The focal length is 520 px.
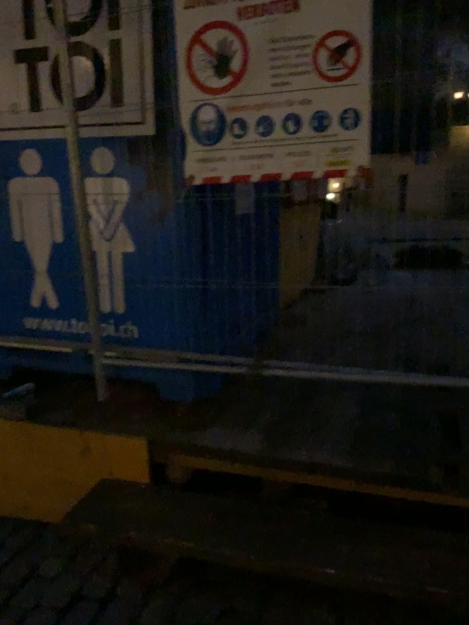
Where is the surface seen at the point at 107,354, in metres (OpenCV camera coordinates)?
(-0.50, 0.19, 2.06)

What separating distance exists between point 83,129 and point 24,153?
0.28 m

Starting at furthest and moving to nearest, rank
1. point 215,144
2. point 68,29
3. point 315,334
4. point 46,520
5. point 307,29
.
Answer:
point 315,334 → point 46,520 → point 68,29 → point 215,144 → point 307,29

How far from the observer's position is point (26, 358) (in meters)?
2.24

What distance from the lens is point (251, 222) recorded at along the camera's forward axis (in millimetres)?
2666

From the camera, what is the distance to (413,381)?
1700 millimetres

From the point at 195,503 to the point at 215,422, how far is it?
332mm

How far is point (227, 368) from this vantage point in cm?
192

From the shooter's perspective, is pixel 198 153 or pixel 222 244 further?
pixel 222 244

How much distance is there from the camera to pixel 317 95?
1.57 m

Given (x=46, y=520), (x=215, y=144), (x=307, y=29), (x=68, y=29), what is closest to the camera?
(x=307, y=29)

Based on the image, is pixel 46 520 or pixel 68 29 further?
pixel 46 520

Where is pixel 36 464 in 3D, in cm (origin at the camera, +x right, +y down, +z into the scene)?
(-81, 65, 215)

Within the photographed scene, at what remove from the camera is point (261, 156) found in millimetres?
1657

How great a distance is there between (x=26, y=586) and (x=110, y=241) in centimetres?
128

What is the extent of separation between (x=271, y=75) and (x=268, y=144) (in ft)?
0.65

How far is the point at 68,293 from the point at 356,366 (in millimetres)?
1539

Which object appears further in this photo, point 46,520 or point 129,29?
point 46,520

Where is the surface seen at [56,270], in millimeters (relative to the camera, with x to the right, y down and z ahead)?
(-716, -140, 2111)

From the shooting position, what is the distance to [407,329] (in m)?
3.23

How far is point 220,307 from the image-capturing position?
219 cm

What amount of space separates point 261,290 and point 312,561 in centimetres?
158

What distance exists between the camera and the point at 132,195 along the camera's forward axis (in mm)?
1928
